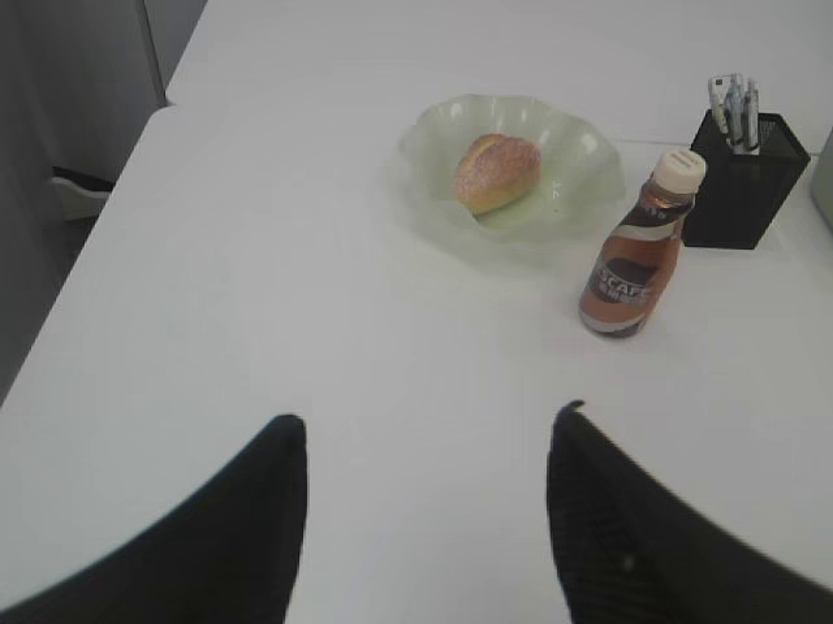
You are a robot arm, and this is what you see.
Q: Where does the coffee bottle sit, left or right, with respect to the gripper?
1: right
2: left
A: 1
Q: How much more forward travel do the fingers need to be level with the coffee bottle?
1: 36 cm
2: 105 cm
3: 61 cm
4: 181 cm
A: 1
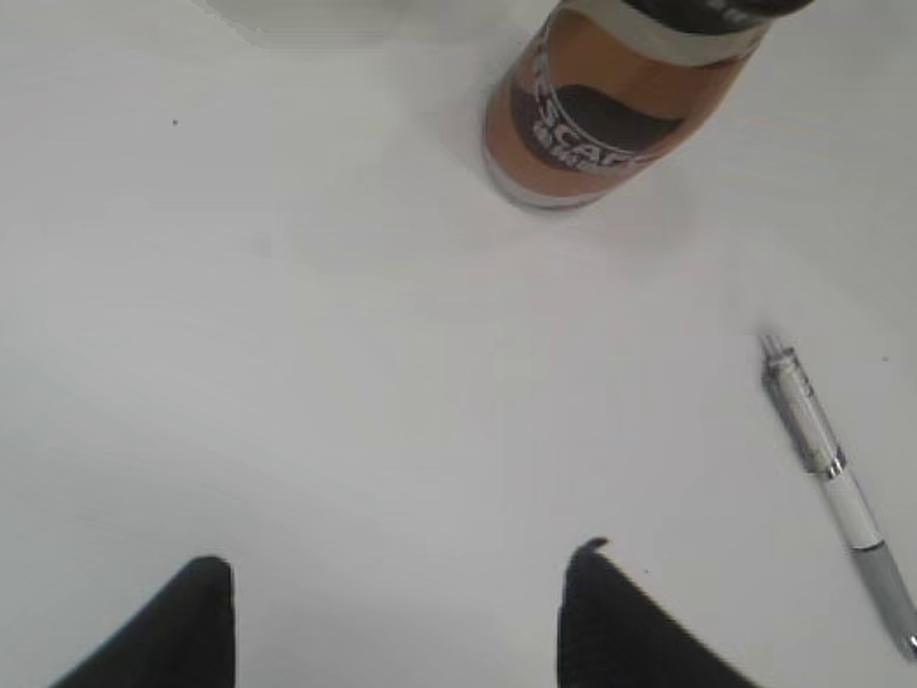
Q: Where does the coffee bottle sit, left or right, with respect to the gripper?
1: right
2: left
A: 1
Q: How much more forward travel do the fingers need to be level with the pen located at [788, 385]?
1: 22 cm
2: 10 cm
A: 1
